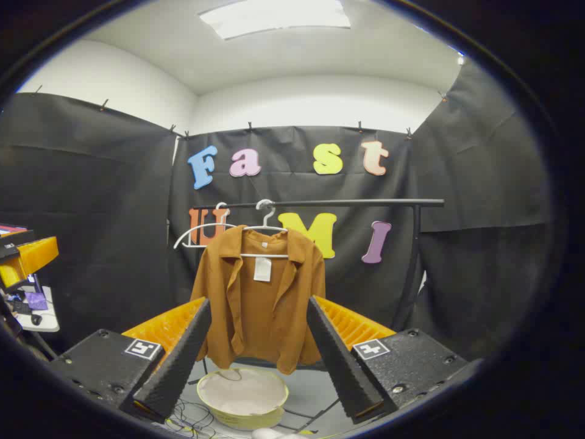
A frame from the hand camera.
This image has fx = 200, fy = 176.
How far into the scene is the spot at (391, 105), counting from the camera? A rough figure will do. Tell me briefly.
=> I'd say 155 cm.
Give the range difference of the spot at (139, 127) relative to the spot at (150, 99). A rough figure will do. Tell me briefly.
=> Depth difference is -44 cm.
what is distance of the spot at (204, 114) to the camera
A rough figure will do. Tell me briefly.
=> That's 186 cm.
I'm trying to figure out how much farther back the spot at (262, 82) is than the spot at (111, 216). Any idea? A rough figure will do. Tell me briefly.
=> Roughly 101 cm farther from the camera.
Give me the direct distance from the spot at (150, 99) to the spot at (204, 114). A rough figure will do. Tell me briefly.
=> 73 cm or so.
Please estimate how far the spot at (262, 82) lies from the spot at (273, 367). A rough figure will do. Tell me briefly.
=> ~319 cm
